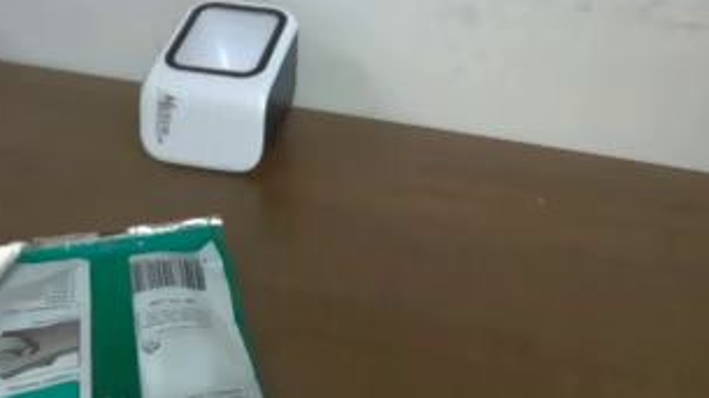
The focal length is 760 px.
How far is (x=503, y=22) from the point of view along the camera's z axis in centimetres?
58.6

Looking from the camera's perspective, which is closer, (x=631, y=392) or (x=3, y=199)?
(x=631, y=392)

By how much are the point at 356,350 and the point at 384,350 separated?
14 mm

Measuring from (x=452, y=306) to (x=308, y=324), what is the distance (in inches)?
3.22

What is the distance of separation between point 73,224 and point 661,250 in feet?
1.235

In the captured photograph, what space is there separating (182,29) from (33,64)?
22.5 cm

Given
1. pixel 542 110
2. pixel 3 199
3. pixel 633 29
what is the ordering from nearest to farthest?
pixel 3 199, pixel 633 29, pixel 542 110

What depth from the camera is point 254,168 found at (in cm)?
55.9

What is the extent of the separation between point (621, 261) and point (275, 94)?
0.893ft

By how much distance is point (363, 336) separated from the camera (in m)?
0.393

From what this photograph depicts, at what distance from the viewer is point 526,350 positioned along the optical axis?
38.9 centimetres

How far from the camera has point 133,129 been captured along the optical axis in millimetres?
611

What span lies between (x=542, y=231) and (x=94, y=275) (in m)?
0.280

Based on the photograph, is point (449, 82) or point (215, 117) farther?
point (449, 82)

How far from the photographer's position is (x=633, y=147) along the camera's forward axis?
23.72 inches

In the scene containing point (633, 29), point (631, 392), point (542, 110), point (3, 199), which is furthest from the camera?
point (542, 110)

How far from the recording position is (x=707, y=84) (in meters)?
0.561

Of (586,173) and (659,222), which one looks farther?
(586,173)

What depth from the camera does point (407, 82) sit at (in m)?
0.632

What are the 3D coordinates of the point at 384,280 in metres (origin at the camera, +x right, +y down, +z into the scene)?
(0.018, 0.047, 0.440)

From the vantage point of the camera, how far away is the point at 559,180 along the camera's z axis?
570 millimetres

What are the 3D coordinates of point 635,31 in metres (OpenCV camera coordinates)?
(0.213, -0.127, 0.558)

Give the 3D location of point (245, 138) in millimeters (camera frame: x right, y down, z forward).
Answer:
(-75, -42, 535)
